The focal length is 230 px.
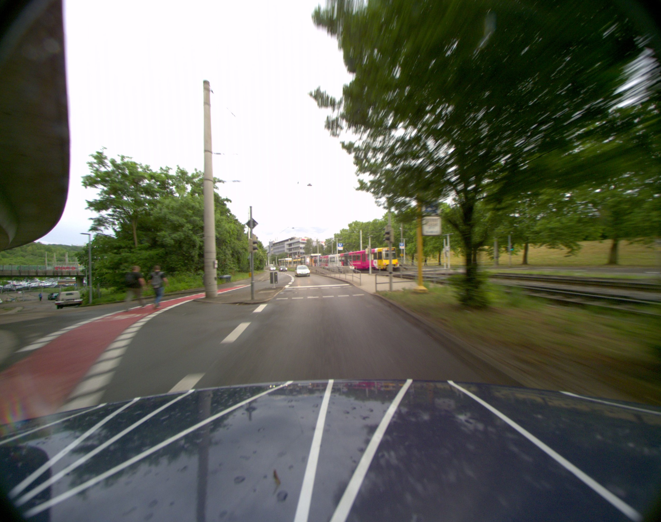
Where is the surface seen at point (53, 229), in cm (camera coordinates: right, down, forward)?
(-5095, -623, 4248)

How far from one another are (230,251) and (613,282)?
102ft

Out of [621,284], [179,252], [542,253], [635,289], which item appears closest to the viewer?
[635,289]

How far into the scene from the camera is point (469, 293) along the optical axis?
578 cm

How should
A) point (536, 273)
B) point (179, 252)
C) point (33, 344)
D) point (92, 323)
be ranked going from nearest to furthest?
1. point (33, 344)
2. point (92, 323)
3. point (536, 273)
4. point (179, 252)

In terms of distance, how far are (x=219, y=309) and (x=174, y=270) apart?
15.5 metres

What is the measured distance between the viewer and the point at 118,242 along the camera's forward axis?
22.0 meters

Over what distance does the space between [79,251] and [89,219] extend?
6652 centimetres

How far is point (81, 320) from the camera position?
28.6 feet

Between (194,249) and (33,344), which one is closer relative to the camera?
(33,344)

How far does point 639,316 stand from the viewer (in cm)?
612

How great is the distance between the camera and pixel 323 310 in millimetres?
8109

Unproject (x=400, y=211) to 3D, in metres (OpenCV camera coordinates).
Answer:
(2.43, -1.85, 8.20)

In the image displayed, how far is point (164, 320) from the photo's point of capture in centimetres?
787

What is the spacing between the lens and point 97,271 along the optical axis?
2509 inches

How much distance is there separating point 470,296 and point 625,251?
48423 millimetres

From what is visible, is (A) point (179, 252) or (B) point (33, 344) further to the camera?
(A) point (179, 252)

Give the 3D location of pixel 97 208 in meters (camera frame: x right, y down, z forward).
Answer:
(-20.14, -4.76, 19.92)

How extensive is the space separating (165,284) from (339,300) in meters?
7.46

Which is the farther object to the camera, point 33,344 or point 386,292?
point 386,292

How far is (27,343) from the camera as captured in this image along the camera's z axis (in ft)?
19.2

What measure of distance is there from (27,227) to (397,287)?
6226 cm

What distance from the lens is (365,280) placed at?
1849cm
